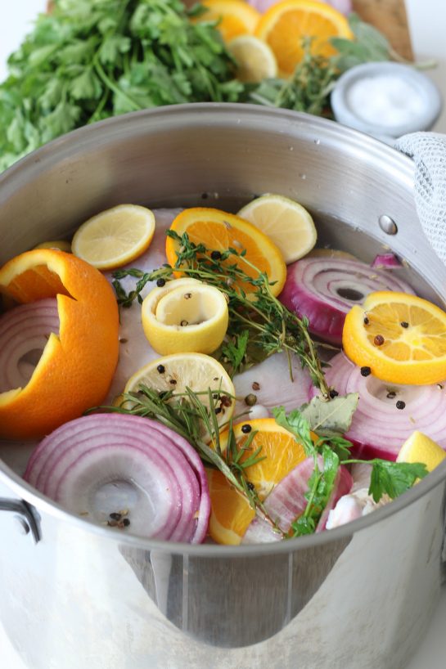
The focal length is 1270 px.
From the image, estimate how long the red onion slice at pixel column 125, row 474 really is. (in cm) Just the number. 8.4
Could you tell me whether the lemon slice at pixel column 187, row 378 would fit into a gap 2.1 centimeters wide? Write 1 for yes and 0 for no. 0
Can you estimate how long the small white bowl is, in cm? Just the number. 7.4
